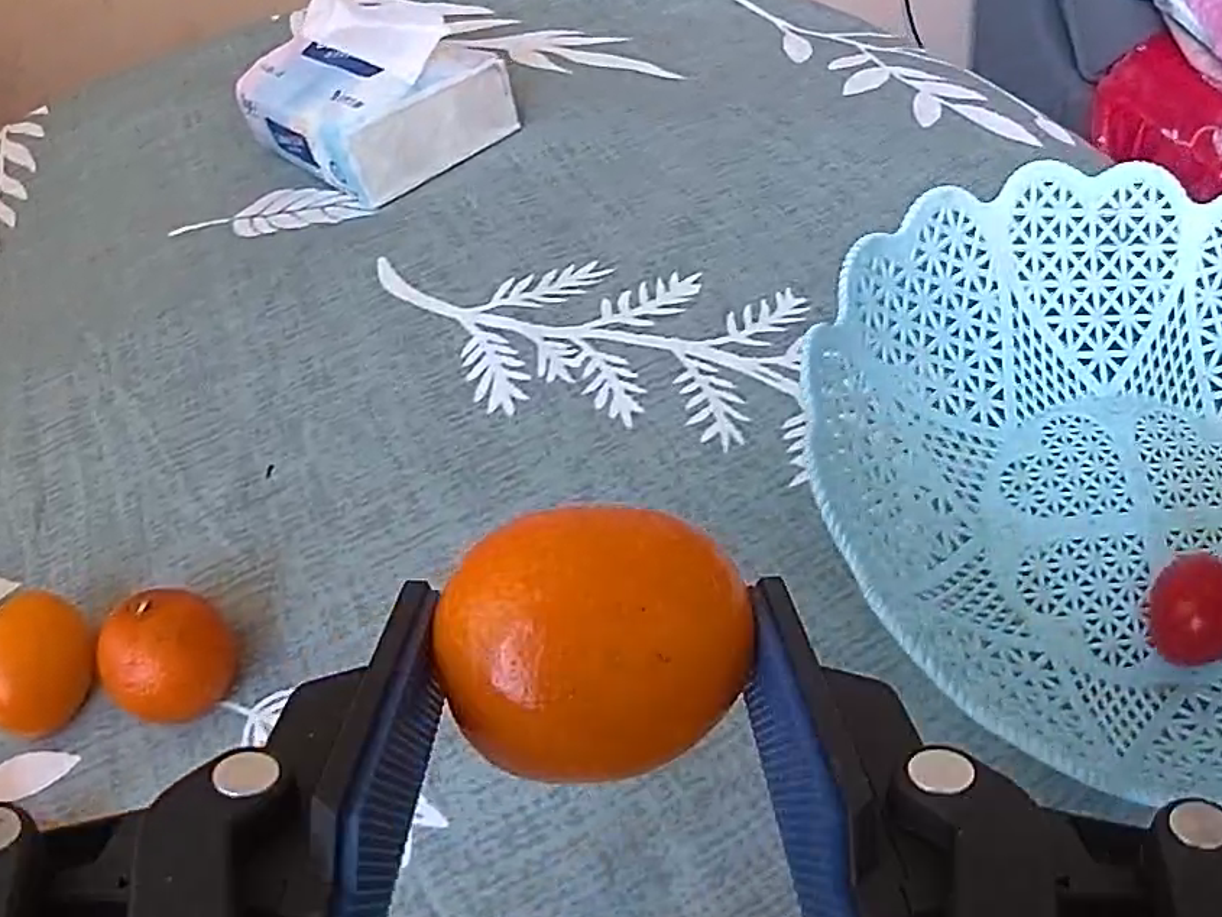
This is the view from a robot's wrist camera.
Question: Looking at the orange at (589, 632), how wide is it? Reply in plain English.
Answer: Side to side, the width of the orange at (589, 632) is about 3.9 cm.

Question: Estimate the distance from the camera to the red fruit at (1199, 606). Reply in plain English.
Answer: Along the camera's viewing axis, the red fruit at (1199, 606) is 17.9 cm out.

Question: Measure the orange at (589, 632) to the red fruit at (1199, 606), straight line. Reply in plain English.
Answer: The segment joining the orange at (589, 632) and the red fruit at (1199, 606) has a length of 17.4 cm.

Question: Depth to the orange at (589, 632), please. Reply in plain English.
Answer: The range from the camera to the orange at (589, 632) is 9.9 cm.

